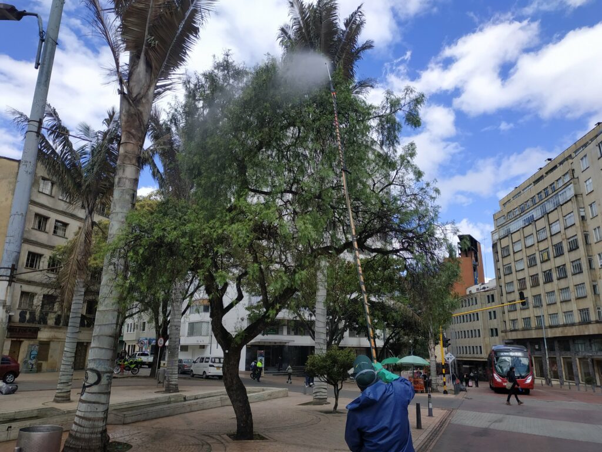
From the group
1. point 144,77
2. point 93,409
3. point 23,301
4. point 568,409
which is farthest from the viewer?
point 23,301

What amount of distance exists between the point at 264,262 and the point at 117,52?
5.55 m

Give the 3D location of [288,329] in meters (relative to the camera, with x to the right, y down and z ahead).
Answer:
(-1.46, 11.95, 50.47)

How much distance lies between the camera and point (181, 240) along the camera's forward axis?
27.2 ft

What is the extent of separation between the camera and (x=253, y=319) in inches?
490

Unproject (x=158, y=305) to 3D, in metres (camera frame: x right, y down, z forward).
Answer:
(-8.16, 4.56, 24.95)

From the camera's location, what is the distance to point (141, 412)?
11.8 meters

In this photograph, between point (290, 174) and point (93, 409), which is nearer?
point (93, 409)

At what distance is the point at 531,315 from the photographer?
53.8 meters

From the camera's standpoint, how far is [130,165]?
908 centimetres

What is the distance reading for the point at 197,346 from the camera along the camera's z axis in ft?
166

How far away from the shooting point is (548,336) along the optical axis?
1957 inches

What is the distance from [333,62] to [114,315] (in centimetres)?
1030

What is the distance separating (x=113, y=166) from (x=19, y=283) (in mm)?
21751

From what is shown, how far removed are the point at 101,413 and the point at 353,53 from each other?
12.7 m

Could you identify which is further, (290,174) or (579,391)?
(579,391)

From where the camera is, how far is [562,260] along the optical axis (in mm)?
48312

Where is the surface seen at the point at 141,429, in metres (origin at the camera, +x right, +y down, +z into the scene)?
(-3.90, 4.96, 10.64)

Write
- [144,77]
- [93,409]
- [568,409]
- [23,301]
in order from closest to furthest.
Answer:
[93,409]
[144,77]
[568,409]
[23,301]

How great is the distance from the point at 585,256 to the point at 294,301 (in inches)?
1670

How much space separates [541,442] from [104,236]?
18711mm

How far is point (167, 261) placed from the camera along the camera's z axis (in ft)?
29.9

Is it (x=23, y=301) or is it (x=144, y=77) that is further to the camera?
(x=23, y=301)
